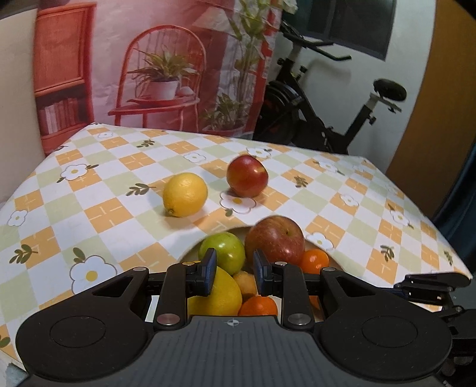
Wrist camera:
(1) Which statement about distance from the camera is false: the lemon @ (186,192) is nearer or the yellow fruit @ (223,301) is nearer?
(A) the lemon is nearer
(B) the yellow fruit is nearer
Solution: (A) the lemon is nearer
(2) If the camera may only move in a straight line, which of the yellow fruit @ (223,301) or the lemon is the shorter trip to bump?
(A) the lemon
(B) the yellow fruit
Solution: (B) the yellow fruit
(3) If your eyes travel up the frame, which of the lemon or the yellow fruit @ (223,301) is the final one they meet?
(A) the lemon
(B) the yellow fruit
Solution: (A) the lemon
